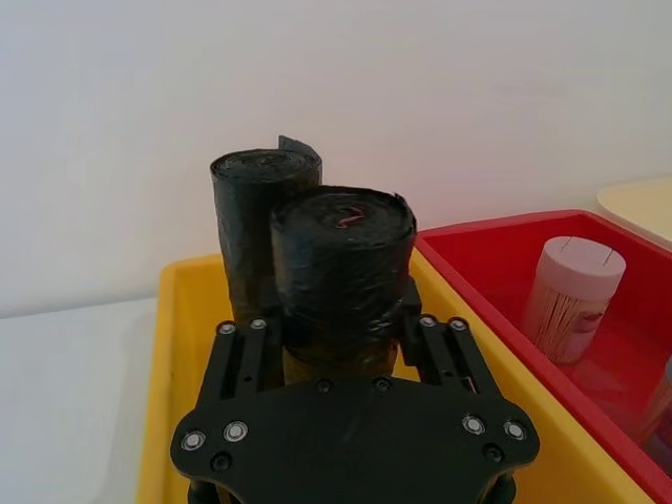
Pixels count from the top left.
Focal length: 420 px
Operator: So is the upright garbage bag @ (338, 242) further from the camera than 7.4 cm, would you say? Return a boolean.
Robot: true
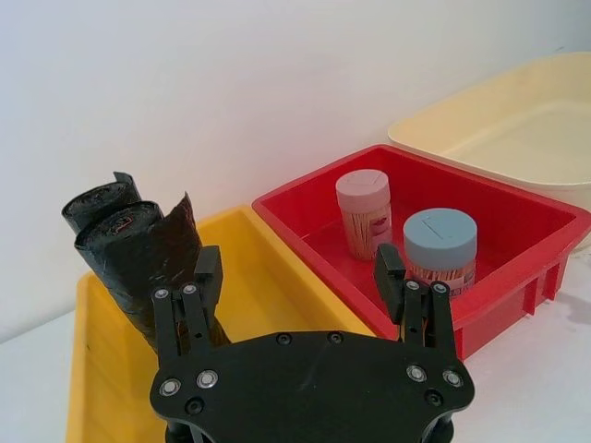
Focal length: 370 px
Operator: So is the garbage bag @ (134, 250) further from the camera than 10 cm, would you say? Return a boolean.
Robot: true
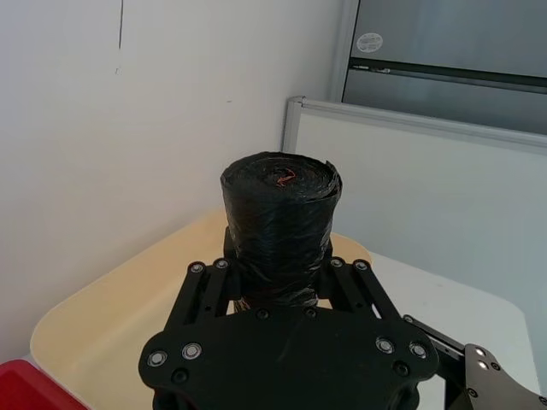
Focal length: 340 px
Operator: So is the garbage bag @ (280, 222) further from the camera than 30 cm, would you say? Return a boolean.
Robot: false
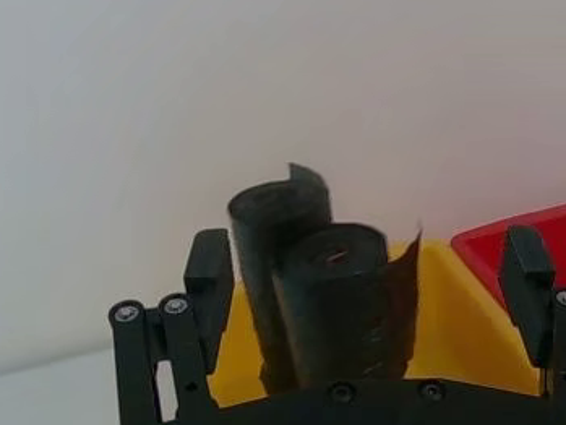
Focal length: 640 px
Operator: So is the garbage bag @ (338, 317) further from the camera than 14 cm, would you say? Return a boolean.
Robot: true
